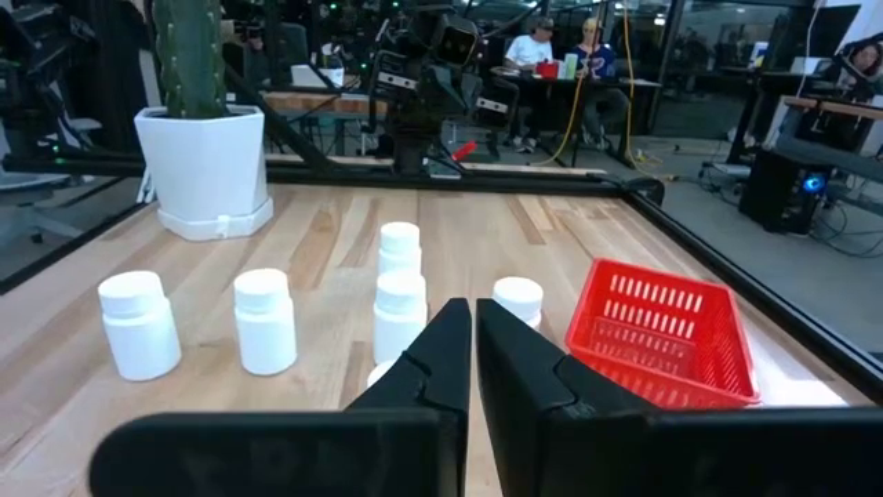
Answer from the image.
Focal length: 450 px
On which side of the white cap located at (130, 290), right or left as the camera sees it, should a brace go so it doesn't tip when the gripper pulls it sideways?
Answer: Right.
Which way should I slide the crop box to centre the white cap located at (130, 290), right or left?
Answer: Left.
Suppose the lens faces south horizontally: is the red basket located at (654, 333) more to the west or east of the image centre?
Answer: West.
